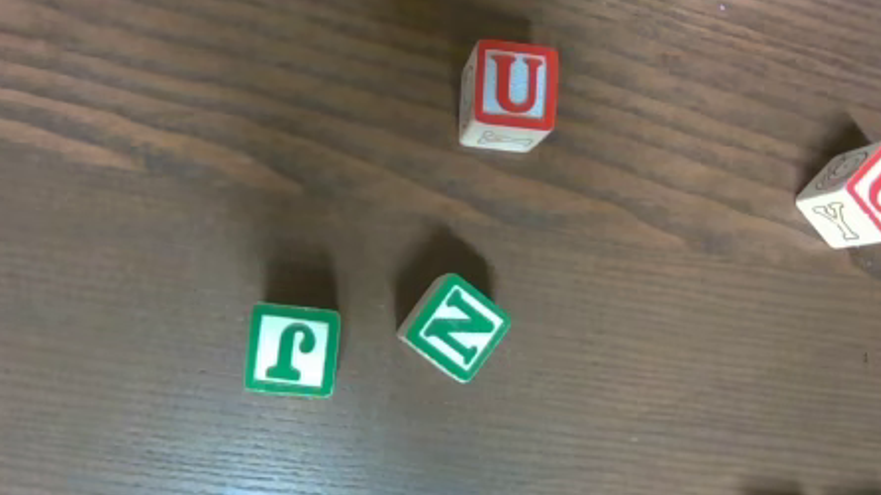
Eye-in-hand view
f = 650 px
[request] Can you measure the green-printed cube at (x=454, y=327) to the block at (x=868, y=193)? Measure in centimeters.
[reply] About 17.5 centimeters
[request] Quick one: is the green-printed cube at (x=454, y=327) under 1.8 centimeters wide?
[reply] No
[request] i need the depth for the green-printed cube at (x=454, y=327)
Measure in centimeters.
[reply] About 22.9 centimeters
